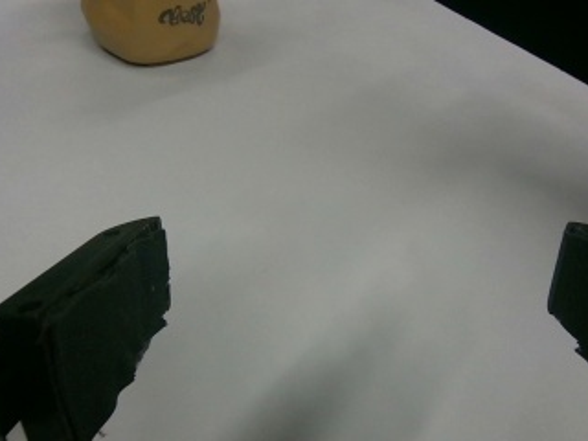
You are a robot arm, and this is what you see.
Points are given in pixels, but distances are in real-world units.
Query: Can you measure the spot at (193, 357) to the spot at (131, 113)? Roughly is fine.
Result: around 15 cm
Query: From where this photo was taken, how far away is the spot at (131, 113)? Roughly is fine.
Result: around 23 cm
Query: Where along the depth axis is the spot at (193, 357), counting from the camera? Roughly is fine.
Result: around 15 cm
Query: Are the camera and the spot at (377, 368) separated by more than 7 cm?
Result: yes
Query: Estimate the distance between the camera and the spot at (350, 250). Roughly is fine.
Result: around 20 cm
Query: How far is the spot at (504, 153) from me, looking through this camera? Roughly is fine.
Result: around 29 cm
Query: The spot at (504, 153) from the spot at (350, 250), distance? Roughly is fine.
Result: around 17 cm
